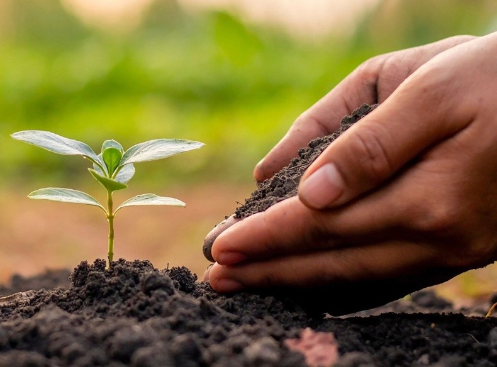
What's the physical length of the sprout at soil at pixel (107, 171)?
68 mm or so.
